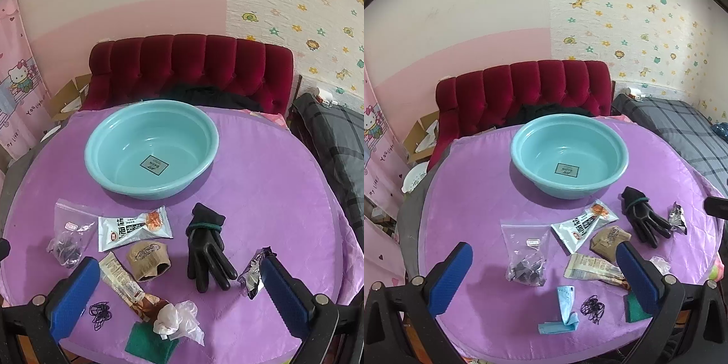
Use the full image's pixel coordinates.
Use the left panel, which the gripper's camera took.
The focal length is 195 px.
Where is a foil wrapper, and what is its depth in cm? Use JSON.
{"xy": [251, 275], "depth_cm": 28.4}
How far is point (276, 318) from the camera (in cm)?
26.2
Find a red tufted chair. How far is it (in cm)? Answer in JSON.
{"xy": [191, 67], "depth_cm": 90.2}
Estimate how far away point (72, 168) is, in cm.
44.8
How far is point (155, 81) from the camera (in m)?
0.972
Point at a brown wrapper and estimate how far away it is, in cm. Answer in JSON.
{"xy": [149, 261], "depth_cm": 29.9}
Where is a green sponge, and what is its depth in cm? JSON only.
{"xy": [150, 343], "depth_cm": 25.2}
